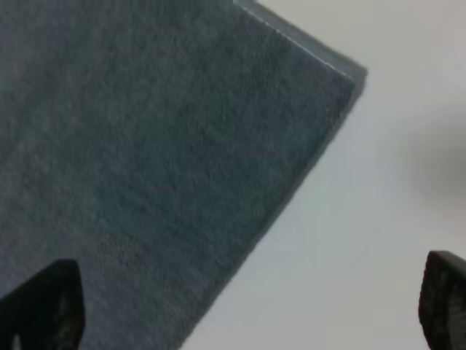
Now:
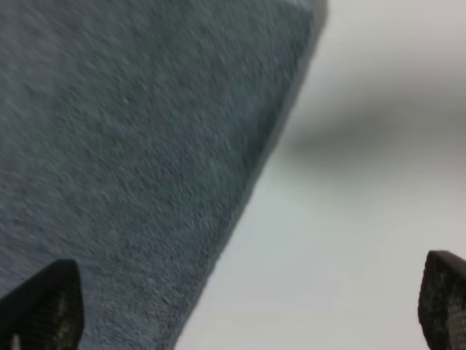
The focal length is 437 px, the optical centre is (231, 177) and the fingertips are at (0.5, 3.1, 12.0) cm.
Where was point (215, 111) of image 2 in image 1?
[280, 135]
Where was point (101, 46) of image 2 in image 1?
[218, 81]
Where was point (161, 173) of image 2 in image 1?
[235, 171]
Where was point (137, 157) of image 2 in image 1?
[222, 157]
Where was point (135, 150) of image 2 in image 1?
[222, 152]
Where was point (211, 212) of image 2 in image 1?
[263, 203]
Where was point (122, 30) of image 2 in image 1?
[234, 74]
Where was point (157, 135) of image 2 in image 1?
[239, 145]
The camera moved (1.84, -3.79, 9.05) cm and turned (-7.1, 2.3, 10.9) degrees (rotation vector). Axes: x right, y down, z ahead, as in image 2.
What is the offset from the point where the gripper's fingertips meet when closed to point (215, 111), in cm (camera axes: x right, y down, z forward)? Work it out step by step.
In image 1: (280, 135)
Lens distortion: small
Without the rotation = (280, 135) rotated by (7.1, -2.3, -10.9) degrees = (249, 73)
Parallax in y = 73 - 111 = -38 px
Pixels from centre = 73 - 177 = -104 px
Depth = (focal length * move down - pixels from centre * move ahead) / parallax = (437 * (-3.79) - (-104) * 9.05) / (-38) = (-1656.23 - (-941.2)) / (-38) = -715.03 / (-38) = 18.8 cm
Right of the camera = (x - centre x) * depth / focal length = (215 - 231) * 18.8 / 437 = -0.7 cm
Down from the camera = (y - centre y) * depth / focal length = (111 - 177) * 18.8 / 437 = -2.8 cm
From the fingertips = (right, down, depth) - fingertips = (-0.7, -2.8, 18.8) - (0.5, 3.1, 12.0) = (-1.2, -5.9, 6.8) cm
Between the fingers? no
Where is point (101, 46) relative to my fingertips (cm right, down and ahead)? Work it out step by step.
In image 1: (218, 81)
Lens distortion: small
Without the rotation = (218, 81) rotated by (7.1, -2.3, -10.9) degrees = (176, 28)
Parallax in x = 176 - 101 = 75 px
Pixels from centre = 176 - 231 = -55 px
Depth = (focal length * move right - pixels from centre * move ahead) / parallax = (437 * 1.84 - (-55) * 9.05) / 75 = (804.08 - (-497.75)) / 75 = 1301.83 / 75 = 17.4 cm
Right of the camera = (x - centre x) * depth / focal length = (101 - 231) * 17.4 / 437 = -5.2 cm
Down from the camera = (y - centre y) * depth / focal length = (46 - 177) * 17.4 / 437 = -5.2 cm
From the fingertips = (right, down, depth) - fingertips = (-5.2, -5.2, 17.4) - (0.5, 3.1, 12.0) = (-5.7, -8.3, 5.4) cm
Between the fingers? no
